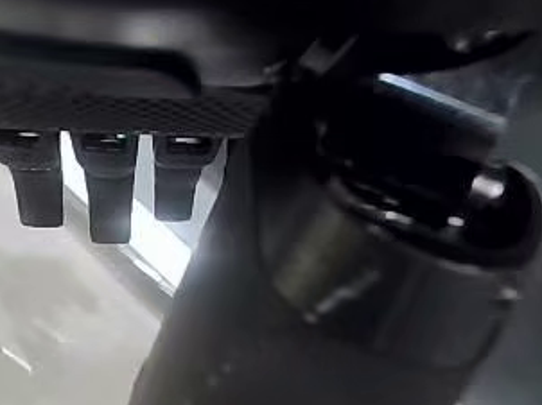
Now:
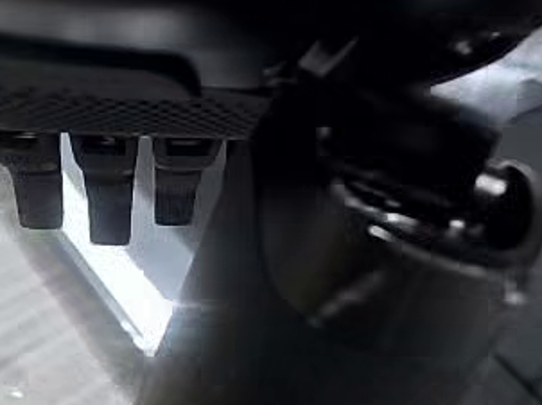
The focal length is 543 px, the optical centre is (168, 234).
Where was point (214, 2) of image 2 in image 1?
on the gripper
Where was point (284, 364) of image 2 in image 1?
on the gripper
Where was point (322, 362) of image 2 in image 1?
on the gripper
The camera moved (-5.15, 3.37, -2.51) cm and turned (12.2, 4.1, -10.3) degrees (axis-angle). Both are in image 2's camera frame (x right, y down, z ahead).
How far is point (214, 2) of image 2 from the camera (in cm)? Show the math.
Match in image 1: it moves with the camera, so can't triangulate
Depth by eye ~ 5.3 cm
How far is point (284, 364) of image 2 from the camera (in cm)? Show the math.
Match in image 1: it moves with the camera, so can't triangulate
Depth by eye ~ 7.0 cm
